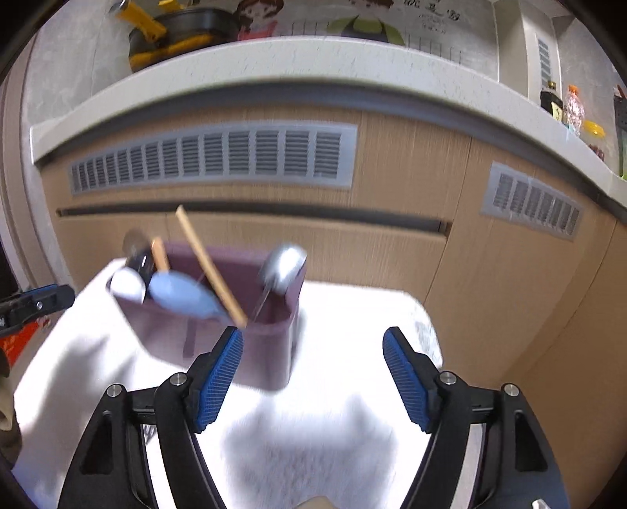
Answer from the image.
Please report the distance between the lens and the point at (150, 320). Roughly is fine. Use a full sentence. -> The point at (150, 320) appears at a camera distance of 174 mm.
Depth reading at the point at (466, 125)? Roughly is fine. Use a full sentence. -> From where the picture was taken, the point at (466, 125) is about 221 mm away.
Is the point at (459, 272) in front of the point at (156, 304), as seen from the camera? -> No
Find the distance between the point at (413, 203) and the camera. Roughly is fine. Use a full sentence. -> The camera's distance to the point at (413, 203) comes out to 289 mm.
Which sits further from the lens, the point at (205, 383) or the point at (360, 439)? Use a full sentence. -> Of the two, the point at (360, 439) and the point at (205, 383), the farther is the point at (360, 439).
